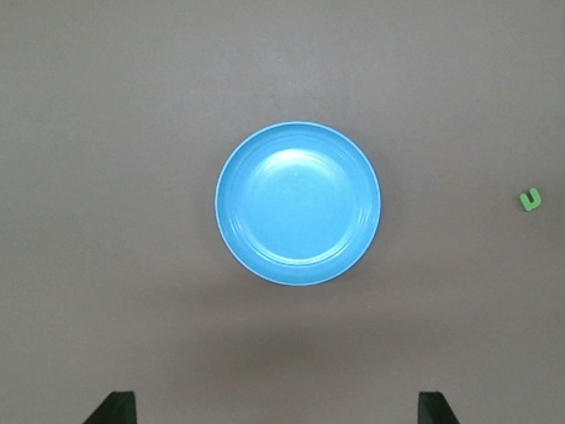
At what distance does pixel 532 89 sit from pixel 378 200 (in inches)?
9.38

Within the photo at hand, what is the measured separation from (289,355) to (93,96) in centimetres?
40.4

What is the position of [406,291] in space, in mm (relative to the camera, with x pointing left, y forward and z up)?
(-160, 604, -102)

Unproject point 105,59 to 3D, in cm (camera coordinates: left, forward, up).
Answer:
(21.2, 58.7, 18.3)

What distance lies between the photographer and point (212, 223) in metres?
0.603

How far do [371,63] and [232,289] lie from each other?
0.329m

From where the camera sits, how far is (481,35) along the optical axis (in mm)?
569

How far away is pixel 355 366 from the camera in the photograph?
616 mm

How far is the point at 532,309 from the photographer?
0.602m

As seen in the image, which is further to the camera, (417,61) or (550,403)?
(550,403)

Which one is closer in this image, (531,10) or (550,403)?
(531,10)

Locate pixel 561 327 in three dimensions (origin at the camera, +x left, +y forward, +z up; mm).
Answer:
(-368, 603, -152)

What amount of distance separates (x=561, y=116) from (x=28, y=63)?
2.148ft

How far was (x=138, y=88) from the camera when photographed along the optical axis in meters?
0.589

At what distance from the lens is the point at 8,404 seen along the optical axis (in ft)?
2.087

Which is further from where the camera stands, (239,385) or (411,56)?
(239,385)

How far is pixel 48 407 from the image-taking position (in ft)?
2.083

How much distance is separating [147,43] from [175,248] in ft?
0.820

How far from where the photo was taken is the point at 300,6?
57.3 centimetres

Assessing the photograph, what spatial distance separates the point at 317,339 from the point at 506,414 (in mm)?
277

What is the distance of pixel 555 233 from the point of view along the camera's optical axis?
591 millimetres
